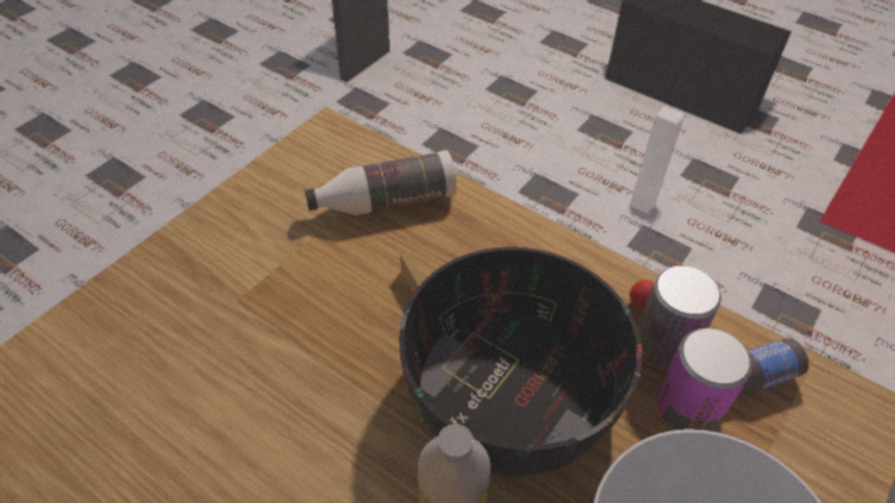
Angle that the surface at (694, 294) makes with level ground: 0 deg
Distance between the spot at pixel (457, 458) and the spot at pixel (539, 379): 25.7 centimetres
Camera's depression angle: 49 deg
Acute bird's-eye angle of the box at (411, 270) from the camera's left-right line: 64 deg
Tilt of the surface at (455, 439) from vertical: 90 deg
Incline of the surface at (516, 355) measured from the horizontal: 0 deg
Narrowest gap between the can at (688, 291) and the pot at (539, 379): 3.7 centimetres
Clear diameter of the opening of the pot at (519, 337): 24.7 centimetres
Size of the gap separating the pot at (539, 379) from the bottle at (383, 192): 18.1 centimetres
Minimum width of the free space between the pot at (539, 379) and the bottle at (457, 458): 0.6 centimetres
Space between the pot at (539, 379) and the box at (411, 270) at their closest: 4.2 centimetres
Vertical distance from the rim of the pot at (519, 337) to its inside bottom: 9.9 centimetres
